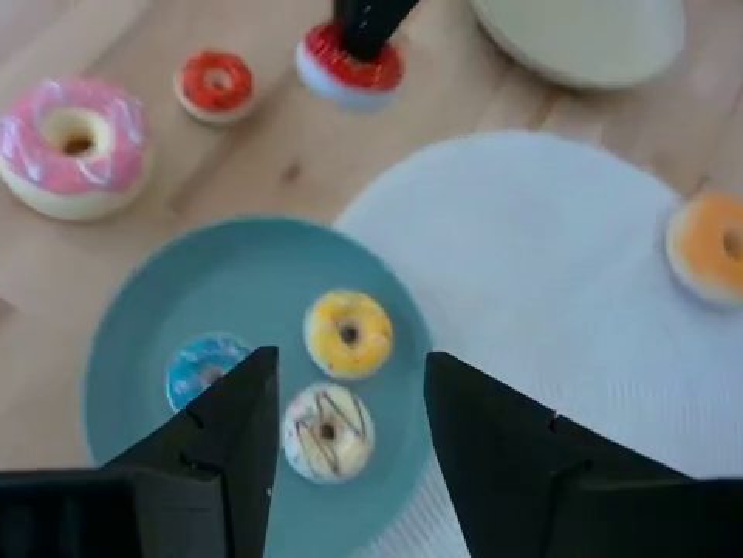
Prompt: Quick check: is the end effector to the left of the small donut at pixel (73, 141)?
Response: No.

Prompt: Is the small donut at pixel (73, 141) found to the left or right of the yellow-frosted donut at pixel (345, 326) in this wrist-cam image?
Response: left

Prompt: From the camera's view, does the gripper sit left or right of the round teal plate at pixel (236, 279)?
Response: right

